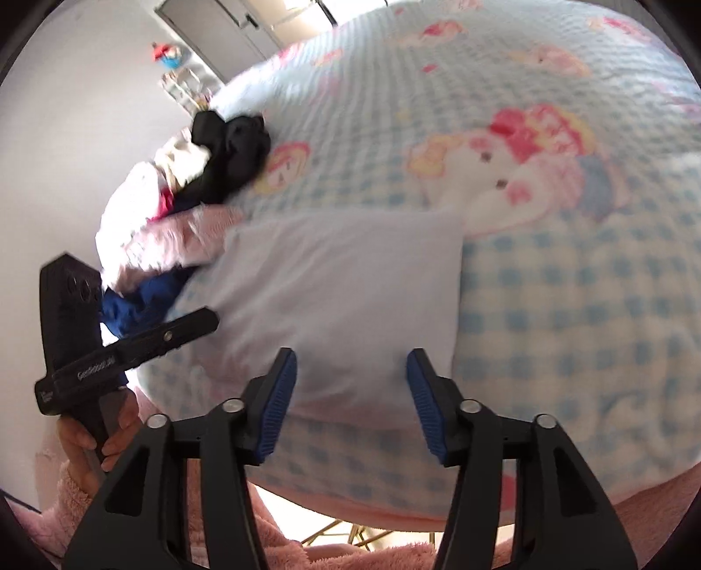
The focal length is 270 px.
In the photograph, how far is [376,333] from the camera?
0.134 meters

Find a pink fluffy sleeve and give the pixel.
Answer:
[70,500]

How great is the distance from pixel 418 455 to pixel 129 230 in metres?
0.565

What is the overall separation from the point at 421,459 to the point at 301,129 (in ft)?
1.641

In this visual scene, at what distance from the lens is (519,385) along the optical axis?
0.126 metres

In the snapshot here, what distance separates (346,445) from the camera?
6.57 inches

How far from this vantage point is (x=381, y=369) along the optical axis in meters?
0.126

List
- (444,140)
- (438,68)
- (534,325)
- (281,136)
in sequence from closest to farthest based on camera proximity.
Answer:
1. (534,325)
2. (444,140)
3. (438,68)
4. (281,136)

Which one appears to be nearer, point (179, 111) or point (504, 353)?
point (504, 353)

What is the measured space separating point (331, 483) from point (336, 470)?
15mm

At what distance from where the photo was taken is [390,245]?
15.9 centimetres

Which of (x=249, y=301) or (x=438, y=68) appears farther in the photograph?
(x=438, y=68)

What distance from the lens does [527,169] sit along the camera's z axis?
0.188 m

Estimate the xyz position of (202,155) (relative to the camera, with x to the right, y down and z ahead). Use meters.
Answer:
(-0.266, -0.236, 0.395)

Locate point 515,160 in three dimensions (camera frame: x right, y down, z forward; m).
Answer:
(0.158, -0.119, 0.200)

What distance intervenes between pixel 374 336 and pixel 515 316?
0.090 m

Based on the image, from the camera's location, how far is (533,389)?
4.75 inches

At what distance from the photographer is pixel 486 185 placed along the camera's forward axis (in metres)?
0.203
